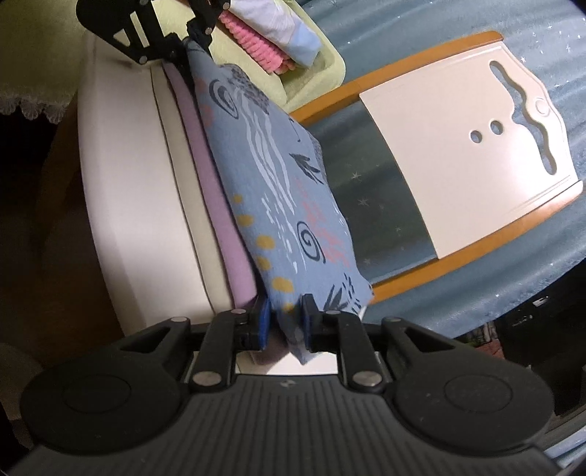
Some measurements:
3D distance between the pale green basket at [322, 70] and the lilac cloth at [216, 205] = 26 inches
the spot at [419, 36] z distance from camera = 24 inches
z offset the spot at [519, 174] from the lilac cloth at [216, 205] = 9 inches
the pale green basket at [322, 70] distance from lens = 25 inches
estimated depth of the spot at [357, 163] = 30 inches
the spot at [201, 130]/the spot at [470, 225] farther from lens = the spot at [470, 225]
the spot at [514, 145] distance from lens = 14 inches
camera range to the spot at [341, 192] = 31 inches
